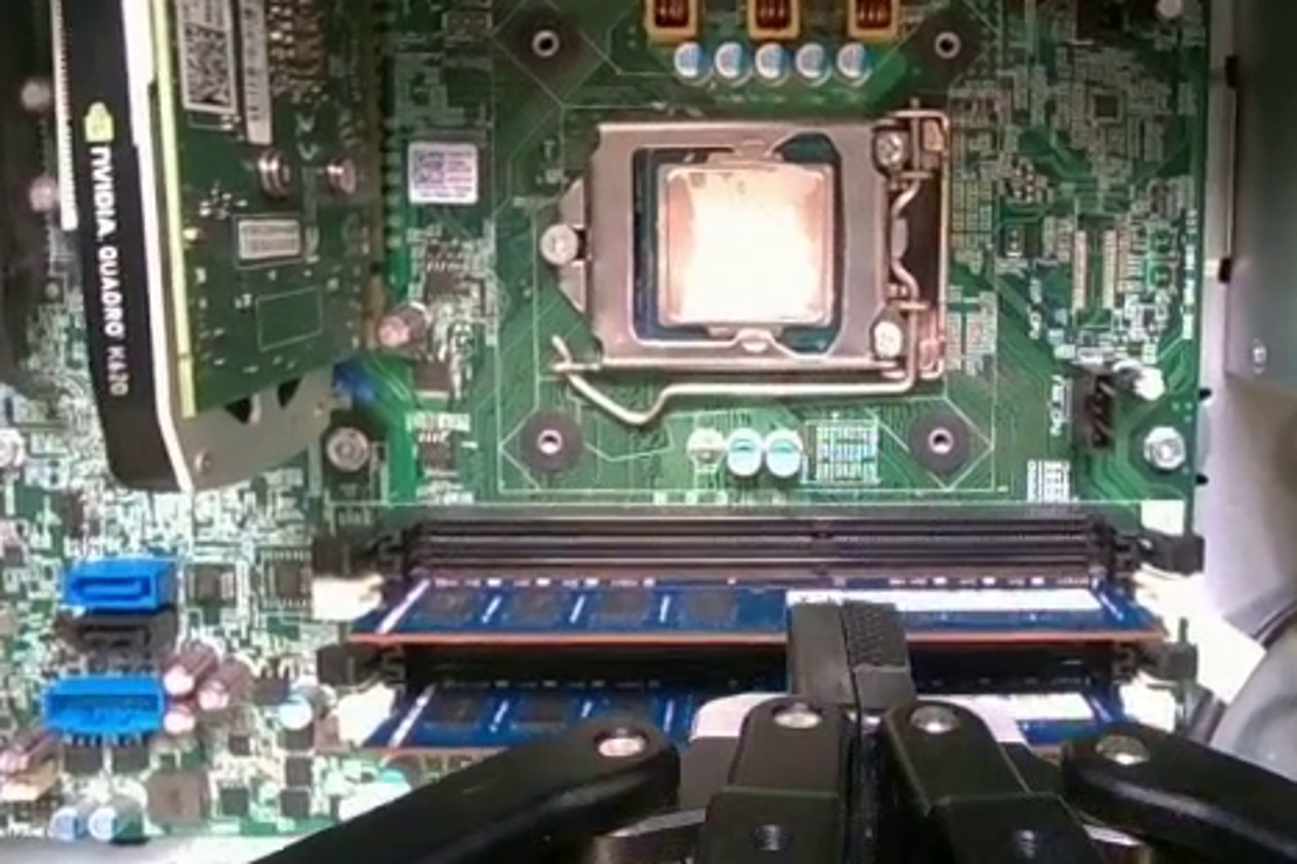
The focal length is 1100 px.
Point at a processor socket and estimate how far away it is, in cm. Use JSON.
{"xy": [745, 243], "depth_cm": 20.4}
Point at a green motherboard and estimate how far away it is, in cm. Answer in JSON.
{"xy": [1053, 184], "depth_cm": 20.9}
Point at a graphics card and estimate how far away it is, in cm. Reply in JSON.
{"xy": [168, 48], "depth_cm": 13.4}
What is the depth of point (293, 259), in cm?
16.7
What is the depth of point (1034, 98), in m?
0.21
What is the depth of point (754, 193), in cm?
20.4
